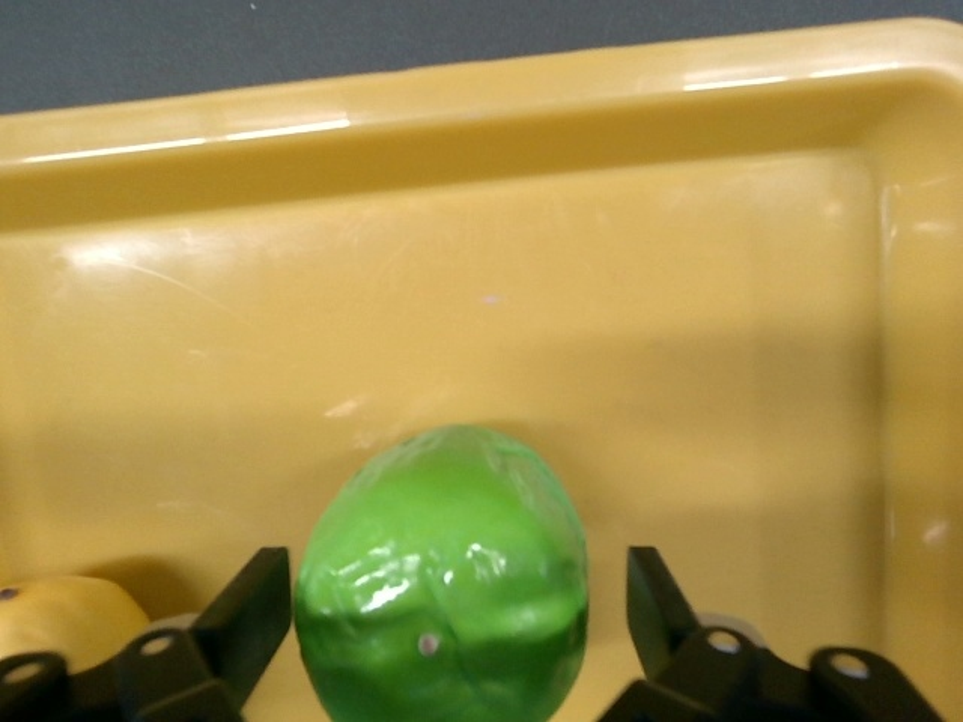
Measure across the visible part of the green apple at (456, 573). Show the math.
Physical span ≈ 6.6 cm
Opposite edges: (298, 573), (587, 573)
Span in the image = 587 - 298 = 289 px
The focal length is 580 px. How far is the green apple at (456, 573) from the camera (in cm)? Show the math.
Distance = focal length · physical span / span in the image = 580 · 6.6 / 289 = 13.2 cm
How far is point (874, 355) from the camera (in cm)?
17.7
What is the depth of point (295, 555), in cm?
18.8
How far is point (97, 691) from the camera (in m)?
0.102
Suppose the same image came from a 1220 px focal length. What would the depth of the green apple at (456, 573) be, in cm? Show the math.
Distance = focal length · physical span / span in the image = 1220 · 6.6 / 289 = 27.9 cm
